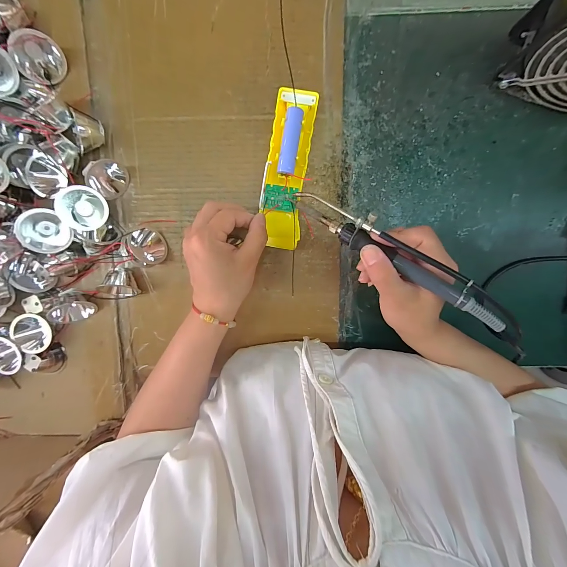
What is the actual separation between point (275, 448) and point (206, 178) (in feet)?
0.901

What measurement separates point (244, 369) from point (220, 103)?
0.934 ft

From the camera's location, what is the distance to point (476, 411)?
0.701 ft

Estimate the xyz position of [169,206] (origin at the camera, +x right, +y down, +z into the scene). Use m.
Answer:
(-0.130, -0.088, 0.318)

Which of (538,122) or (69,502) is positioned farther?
(538,122)

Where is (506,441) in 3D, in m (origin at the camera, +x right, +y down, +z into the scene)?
(0.149, 0.106, 0.185)

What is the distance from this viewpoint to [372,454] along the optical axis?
0.196m

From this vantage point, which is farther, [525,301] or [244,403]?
[525,301]

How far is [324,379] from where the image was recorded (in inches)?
9.58

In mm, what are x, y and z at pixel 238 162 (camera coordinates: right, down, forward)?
(-50, -135, 309)

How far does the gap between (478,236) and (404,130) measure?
0.147 metres

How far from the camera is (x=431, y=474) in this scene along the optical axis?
0.588 ft

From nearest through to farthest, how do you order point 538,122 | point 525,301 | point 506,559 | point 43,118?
point 506,559
point 43,118
point 538,122
point 525,301

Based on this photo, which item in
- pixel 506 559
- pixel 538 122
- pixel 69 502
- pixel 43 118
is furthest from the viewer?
pixel 538 122

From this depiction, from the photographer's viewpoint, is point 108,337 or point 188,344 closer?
point 188,344

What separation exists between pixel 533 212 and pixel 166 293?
42.8 cm

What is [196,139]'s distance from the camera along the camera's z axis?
0.304 m

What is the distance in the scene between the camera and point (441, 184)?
1.018ft

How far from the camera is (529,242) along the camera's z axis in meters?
0.312

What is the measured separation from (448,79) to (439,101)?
0.071 feet

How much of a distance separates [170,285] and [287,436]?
0.221 meters

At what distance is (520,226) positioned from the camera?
309 mm

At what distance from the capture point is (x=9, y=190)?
0.926 feet
